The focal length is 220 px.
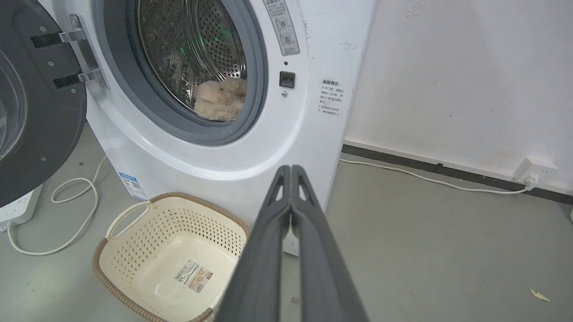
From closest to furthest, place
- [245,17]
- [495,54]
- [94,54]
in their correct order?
[245,17], [94,54], [495,54]

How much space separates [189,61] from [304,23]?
42.3 centimetres

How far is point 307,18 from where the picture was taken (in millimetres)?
264

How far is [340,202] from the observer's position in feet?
2.594

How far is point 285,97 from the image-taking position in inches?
13.97

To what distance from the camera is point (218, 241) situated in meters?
0.627

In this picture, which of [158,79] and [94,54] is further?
[158,79]

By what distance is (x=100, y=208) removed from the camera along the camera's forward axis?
2.479 ft

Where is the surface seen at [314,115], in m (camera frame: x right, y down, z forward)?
(0.044, -0.093, 0.336)

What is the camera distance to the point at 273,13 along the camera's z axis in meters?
0.288

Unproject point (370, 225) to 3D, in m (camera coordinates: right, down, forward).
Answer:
(0.282, 0.163, 0.732)

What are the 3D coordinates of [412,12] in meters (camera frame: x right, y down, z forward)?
(0.368, -0.478, 0.625)

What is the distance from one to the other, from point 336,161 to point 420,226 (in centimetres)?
54.6

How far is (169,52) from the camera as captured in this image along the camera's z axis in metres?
0.534

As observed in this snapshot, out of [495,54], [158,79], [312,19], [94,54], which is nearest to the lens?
[312,19]

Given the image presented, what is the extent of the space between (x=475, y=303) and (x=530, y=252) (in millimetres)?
318

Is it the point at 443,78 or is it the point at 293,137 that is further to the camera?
the point at 443,78

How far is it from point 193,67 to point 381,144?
2.362 feet

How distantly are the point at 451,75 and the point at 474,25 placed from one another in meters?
0.137

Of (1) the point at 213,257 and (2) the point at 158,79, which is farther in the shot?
(1) the point at 213,257

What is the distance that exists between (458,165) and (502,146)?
141 mm

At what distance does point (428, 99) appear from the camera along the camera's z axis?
73.7 centimetres

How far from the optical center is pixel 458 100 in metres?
0.707
